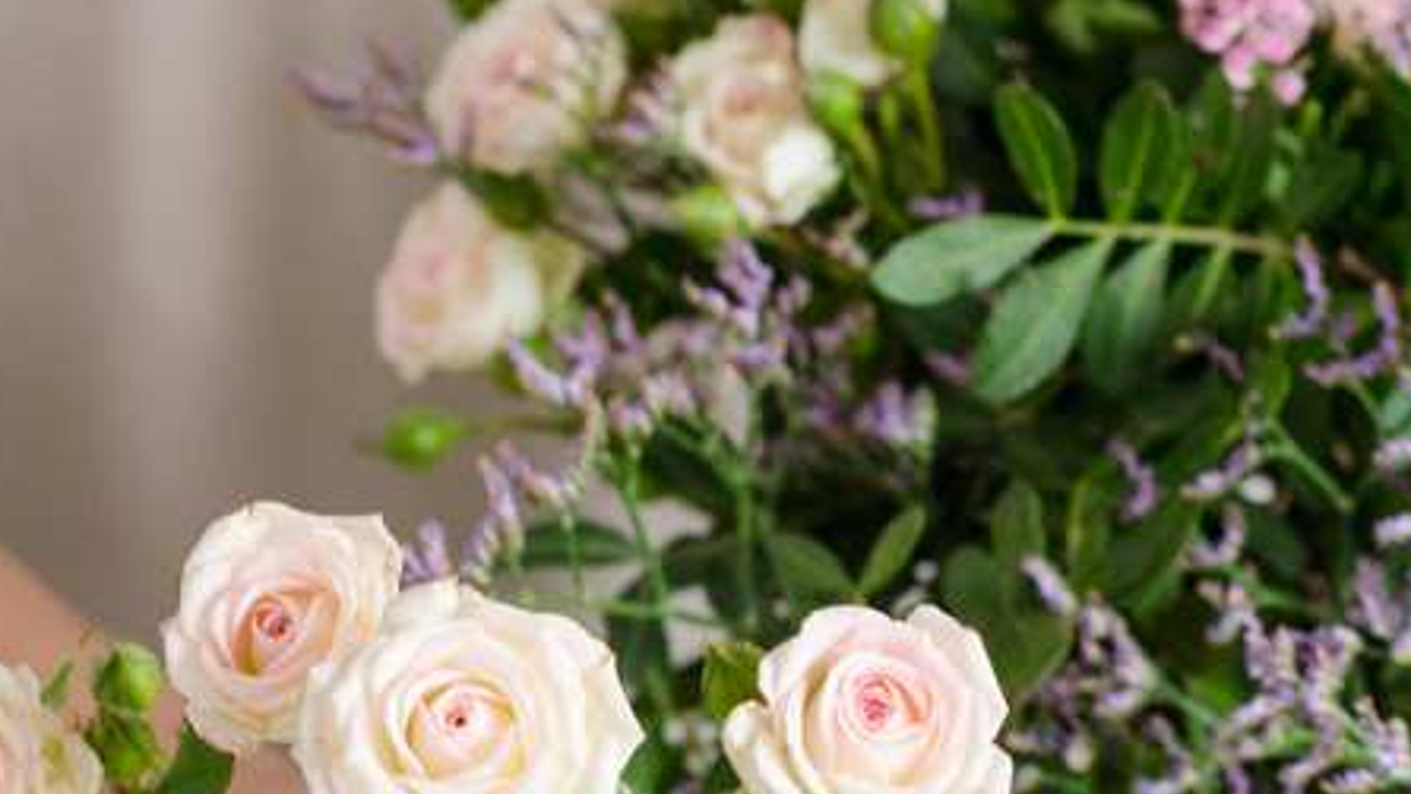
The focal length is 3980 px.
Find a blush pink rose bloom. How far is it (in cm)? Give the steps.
Pixel: (469, 735)
Opposite edges: (298, 735), (640, 735)
Apparent size = 640 - 298 = 342 px
Physical size ≈ 4.5 cm
Distance = focal length * physical size / apparent size = 3980 * 4.5 / 342 = 52.4 cm
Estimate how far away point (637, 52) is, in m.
0.847
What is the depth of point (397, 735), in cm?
52.4
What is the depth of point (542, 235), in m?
0.859
